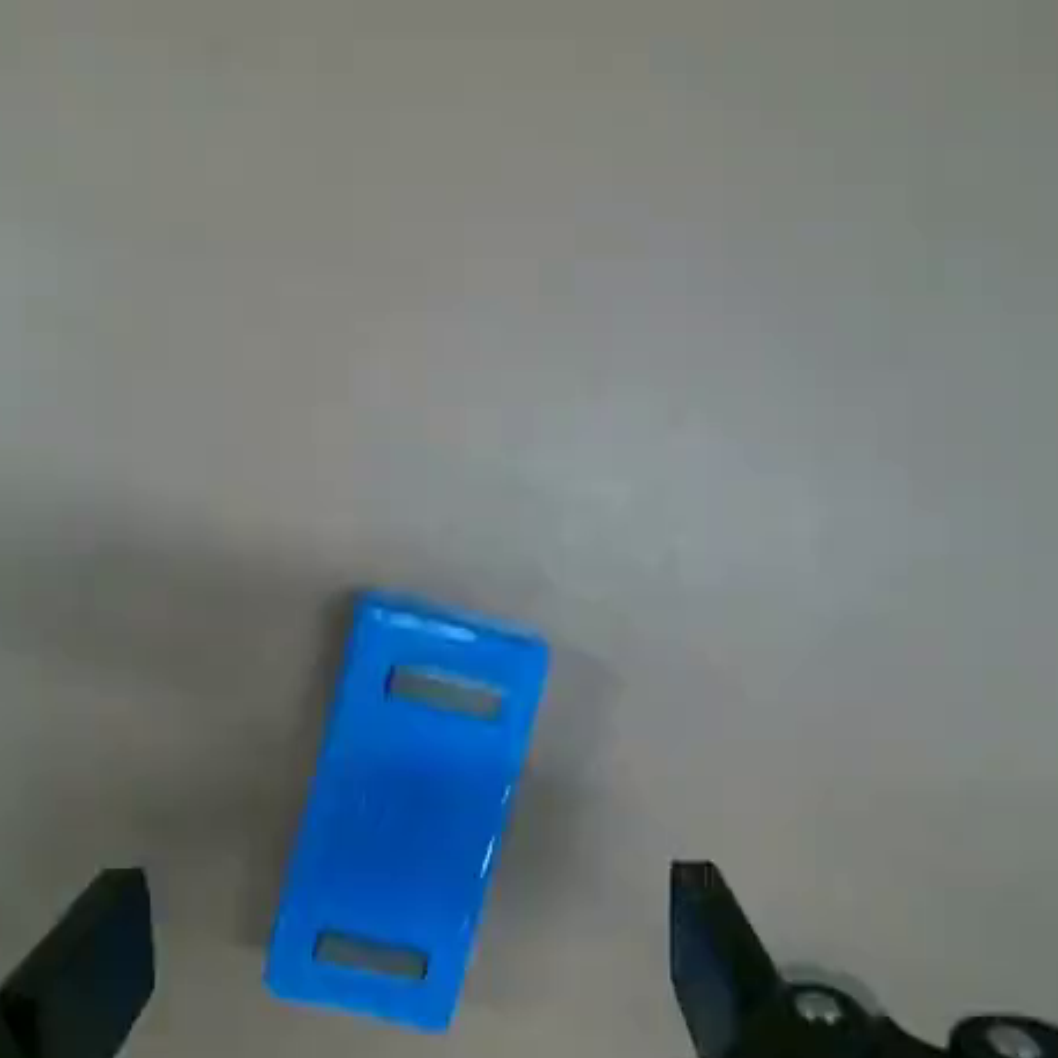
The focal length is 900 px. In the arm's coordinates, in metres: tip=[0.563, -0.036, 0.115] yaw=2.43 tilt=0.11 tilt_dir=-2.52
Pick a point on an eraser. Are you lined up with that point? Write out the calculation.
Eraser: at (412, 809)
Spot straight below the gripper: (428, 768)
Offset right in the image: about -0.004 m
Offset up in the image: about -0.010 m
Image right, in the arm's axes = (cos(yaw), sin(yaw)) = (cos(2.43), sin(2.43)) = (-0.757, 0.653)
Image up, in the arm's axes = (-sin(yaw), cos(yaw)) = (-0.653, -0.757)
Move = offset right * image right + offset up * image up = -0.004 * (-0.757, 0.653) + (-0.010) * (-0.653, -0.757) = (0.010, 0.005) m
New position = tip + move = (0.563, -0.036) + (0.010, 0.005) = (0.573, -0.031) m
Distance to move = sqrt(0.010^2 + 0.005^2) = 0.011 m
Lined up (within 0.02 m)? 0.011 < 0.02, so yes
